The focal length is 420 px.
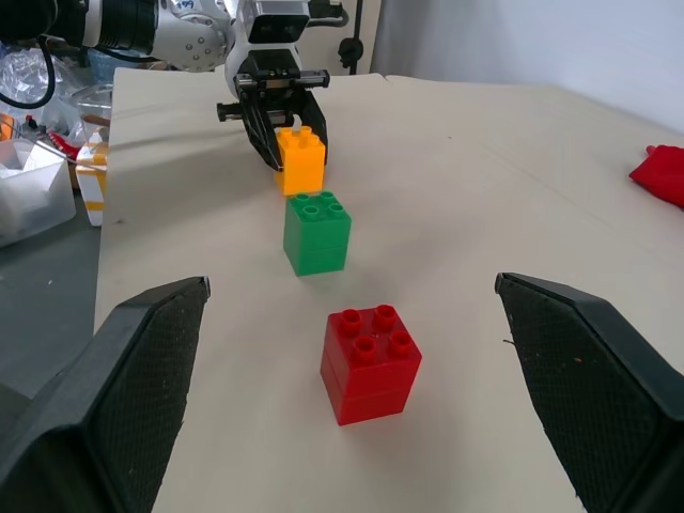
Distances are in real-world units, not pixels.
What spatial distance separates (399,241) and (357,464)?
0.557 feet

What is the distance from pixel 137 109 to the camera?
0.453m

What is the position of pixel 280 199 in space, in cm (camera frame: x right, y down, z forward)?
(-4.3, -4.4, 33.3)

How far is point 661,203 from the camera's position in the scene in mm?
415

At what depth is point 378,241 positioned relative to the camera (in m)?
0.302

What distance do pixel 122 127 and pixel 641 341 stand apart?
1.481 feet

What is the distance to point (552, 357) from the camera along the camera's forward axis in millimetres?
80

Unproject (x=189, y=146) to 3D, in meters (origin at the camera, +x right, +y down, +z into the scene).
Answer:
(-0.136, -0.101, 0.393)

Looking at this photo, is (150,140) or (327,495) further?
(150,140)

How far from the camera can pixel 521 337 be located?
9.4 centimetres

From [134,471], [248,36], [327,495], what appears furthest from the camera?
[248,36]

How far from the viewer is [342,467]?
16.7cm

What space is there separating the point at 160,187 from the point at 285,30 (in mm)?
156

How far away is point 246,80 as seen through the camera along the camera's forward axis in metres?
0.331

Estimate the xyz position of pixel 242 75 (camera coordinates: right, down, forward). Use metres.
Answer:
(-0.074, -0.144, 0.335)

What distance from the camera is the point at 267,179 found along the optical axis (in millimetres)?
357

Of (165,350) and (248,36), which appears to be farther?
(248,36)

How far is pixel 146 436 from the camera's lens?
2.66 inches

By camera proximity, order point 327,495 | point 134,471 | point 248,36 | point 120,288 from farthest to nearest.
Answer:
point 248,36 → point 120,288 → point 327,495 → point 134,471

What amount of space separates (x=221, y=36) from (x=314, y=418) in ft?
1.111

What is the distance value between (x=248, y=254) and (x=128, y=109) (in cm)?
28.7
